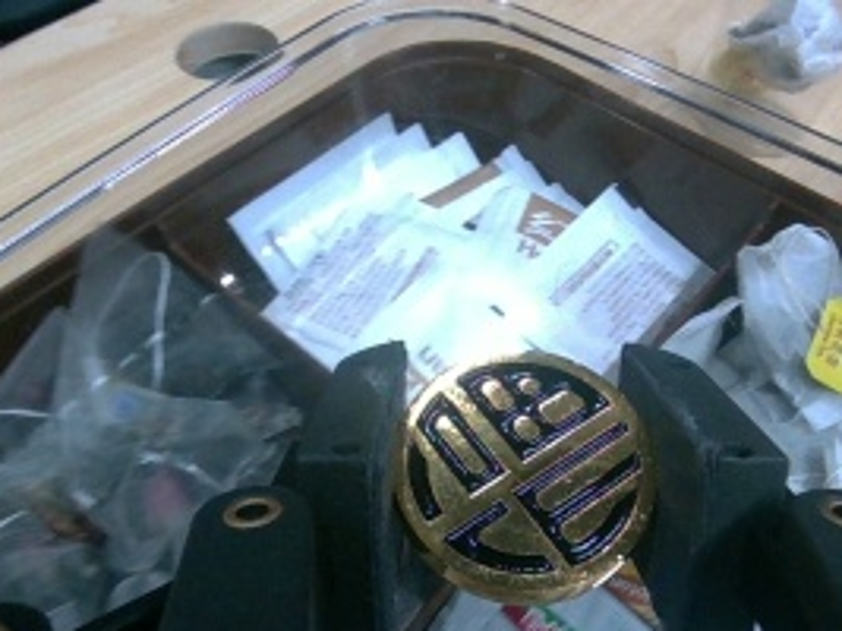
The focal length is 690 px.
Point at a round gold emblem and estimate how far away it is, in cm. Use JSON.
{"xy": [525, 487], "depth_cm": 9.1}
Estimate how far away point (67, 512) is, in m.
0.14
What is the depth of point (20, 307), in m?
0.17
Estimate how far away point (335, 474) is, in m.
0.07
